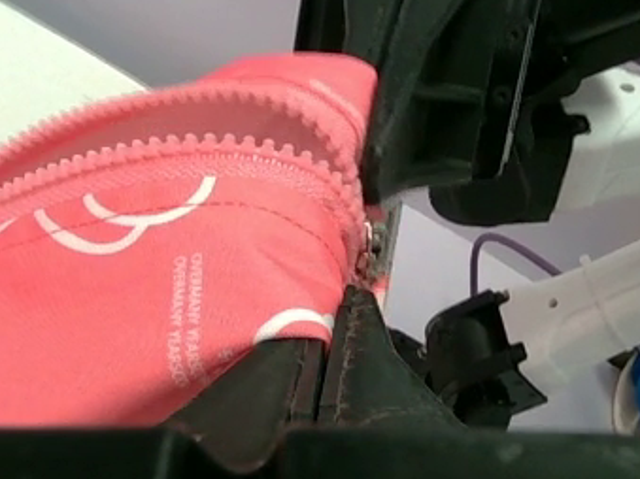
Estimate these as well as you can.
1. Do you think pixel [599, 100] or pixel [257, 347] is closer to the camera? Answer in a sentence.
Pixel [257, 347] is nearer.
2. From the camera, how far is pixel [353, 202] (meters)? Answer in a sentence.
Its depth is about 0.137 m.
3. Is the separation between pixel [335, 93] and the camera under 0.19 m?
yep
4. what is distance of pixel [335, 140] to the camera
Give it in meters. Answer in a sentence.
I'd say 0.137 m.
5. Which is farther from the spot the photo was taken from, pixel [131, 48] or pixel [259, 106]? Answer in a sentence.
That's pixel [131, 48].
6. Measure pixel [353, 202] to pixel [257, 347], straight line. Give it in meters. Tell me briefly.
roughly 0.039 m
